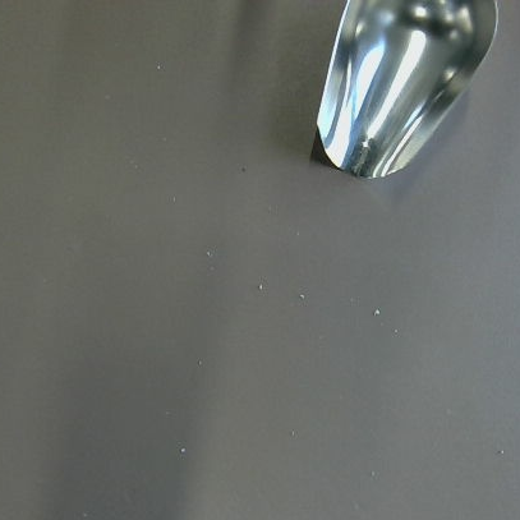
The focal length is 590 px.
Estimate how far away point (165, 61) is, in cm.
42.6
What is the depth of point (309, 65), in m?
0.423
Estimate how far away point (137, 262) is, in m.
0.409
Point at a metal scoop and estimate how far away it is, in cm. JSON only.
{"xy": [405, 54], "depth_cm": 40.1}
